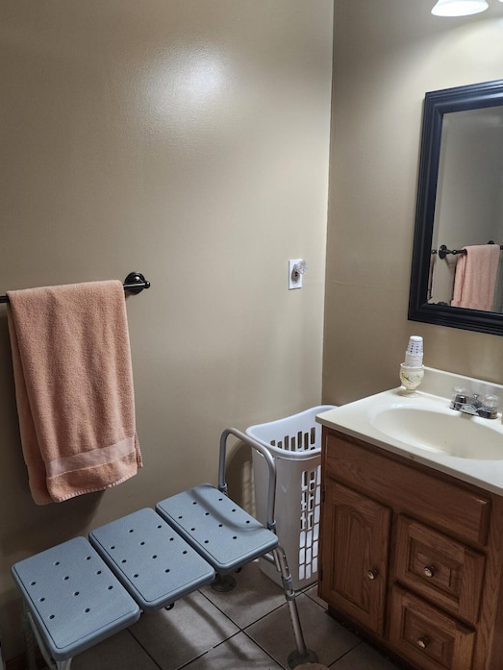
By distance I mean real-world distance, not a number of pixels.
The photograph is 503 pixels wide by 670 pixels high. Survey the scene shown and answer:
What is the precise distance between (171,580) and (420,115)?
1552 millimetres

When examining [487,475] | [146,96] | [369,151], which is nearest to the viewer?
[487,475]

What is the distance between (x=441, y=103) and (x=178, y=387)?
3.92 ft

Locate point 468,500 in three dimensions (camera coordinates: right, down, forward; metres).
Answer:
(0.52, 0.40, 1.30)

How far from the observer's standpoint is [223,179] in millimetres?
1797

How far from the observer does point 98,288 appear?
1.51 meters

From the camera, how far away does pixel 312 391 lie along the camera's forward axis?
2229mm

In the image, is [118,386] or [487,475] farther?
[118,386]

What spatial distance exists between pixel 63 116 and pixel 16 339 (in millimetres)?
587

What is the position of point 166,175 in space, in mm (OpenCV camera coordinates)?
(-252, -473, 1663)

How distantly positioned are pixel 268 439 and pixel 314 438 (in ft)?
0.79

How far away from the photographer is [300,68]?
1.92 metres

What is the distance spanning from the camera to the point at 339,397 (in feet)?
7.22

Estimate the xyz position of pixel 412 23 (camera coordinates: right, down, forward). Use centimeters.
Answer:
(49, -96, 175)

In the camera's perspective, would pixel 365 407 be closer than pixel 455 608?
No

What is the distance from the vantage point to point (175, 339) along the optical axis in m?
1.78

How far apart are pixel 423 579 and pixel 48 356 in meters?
1.16

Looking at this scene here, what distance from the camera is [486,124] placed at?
161 cm

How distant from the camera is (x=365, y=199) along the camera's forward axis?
1.97m

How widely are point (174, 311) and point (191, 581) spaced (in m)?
0.80

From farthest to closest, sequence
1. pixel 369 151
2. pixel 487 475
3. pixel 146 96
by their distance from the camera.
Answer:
pixel 369 151 > pixel 146 96 > pixel 487 475

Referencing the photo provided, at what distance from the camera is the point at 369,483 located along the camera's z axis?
1546 millimetres
